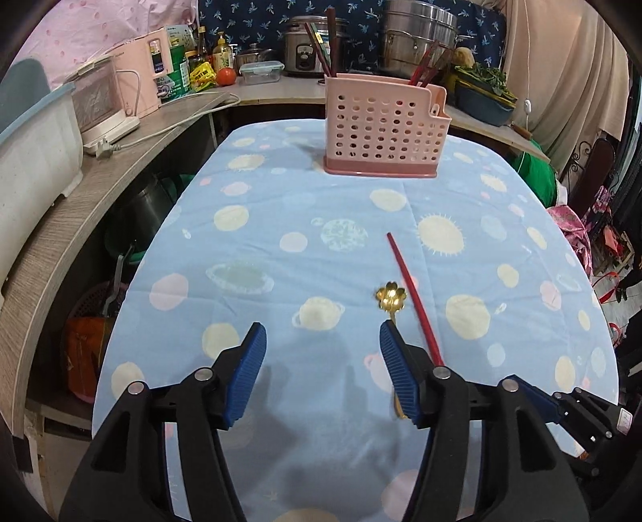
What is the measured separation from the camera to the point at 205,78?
668mm

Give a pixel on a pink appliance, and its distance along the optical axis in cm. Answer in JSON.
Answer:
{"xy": [145, 85], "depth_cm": 39.2}

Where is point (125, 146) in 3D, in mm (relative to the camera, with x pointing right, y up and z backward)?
(-347, 201, -296)

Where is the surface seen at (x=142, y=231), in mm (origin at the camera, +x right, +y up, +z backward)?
(-416, 68, -458)

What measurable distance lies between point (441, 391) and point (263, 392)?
143mm

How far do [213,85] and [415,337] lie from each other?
0.977m

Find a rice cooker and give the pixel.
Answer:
(309, 44)

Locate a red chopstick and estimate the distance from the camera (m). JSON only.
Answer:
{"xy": [413, 293], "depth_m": 0.221}

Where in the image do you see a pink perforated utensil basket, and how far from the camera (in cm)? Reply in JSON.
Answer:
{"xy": [385, 129], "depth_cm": 29.3}

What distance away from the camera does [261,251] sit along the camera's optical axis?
9.96 inches

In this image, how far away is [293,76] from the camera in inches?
28.94

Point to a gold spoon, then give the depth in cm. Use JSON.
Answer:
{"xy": [391, 299], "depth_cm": 21.3}

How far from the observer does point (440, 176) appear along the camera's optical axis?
35.8 cm

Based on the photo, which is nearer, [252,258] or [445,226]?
[252,258]

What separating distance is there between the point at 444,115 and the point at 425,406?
0.390 meters

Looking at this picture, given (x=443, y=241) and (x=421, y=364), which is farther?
(x=443, y=241)

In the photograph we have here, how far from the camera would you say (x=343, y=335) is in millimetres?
198

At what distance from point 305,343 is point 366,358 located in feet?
0.170

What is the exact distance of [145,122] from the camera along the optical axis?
0.405 m

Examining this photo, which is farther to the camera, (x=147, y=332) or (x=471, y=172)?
(x=471, y=172)

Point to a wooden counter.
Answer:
(100, 177)

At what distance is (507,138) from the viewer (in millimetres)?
534

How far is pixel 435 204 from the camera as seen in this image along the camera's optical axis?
309mm
